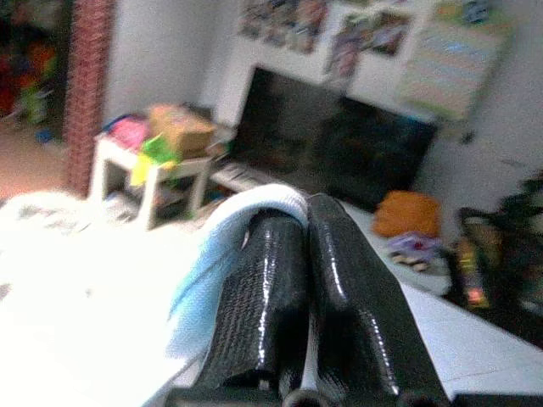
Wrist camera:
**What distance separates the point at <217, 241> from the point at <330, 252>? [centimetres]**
Approximately 2.7 cm.

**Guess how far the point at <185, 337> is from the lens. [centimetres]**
Approximately 8.5 cm.

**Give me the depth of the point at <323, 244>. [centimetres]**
Its depth is about 7.0 cm.

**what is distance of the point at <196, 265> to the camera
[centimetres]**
8.3 cm or so.

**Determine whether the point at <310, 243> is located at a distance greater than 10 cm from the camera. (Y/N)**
N

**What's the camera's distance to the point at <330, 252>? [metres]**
Around 0.067 m.

